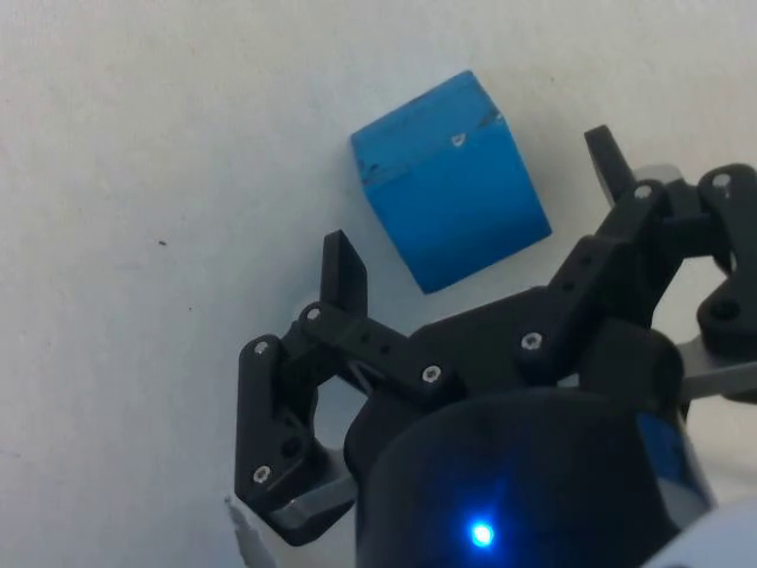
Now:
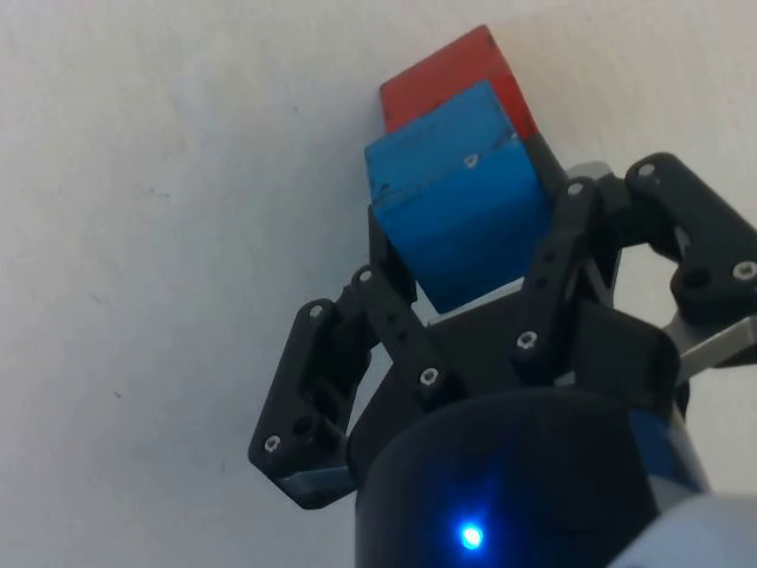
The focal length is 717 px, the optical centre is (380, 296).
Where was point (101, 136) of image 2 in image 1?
out of view
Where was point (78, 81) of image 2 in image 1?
out of view
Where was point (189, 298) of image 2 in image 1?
out of view
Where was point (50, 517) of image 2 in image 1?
out of view
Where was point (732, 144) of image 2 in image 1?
out of view
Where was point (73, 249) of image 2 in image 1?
out of view
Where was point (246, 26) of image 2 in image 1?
out of view
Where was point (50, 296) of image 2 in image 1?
out of view
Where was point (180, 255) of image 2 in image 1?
out of view
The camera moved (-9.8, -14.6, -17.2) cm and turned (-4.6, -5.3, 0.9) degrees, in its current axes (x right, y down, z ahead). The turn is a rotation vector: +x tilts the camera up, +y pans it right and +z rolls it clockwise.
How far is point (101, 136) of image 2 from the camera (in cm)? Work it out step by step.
Match in image 1: out of view, so can't triangulate
Depth by eye ≈ 31.1 cm
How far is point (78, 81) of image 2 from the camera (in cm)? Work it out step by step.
Match in image 1: out of view, so can't triangulate
Depth by eye ≈ 29.5 cm
